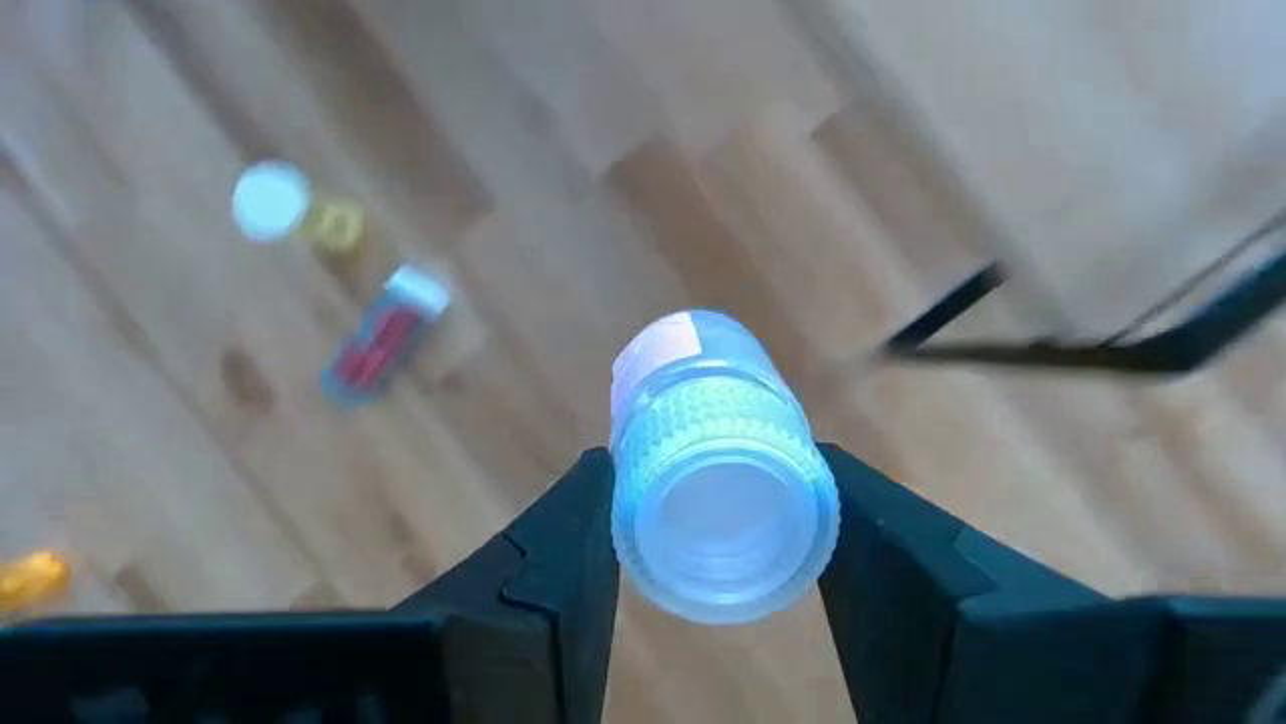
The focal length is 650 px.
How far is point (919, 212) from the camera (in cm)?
31.2
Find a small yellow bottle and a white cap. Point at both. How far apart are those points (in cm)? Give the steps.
Small yellow bottle: pixel (37, 574), depth: about 31.2 cm
White cap: pixel (270, 194), depth: about 25.1 cm
Gap in the image plane: about 22.4 cm
Depth gap = 31.2 - 25.1 = 6.1 cm
Straight-line distance = sqrt(gap in the image plane^2 + depth gap^2) = sqrt(22.4^2 + 6.1^2) = 23.2 cm
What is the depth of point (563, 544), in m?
0.071
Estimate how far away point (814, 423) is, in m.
0.315
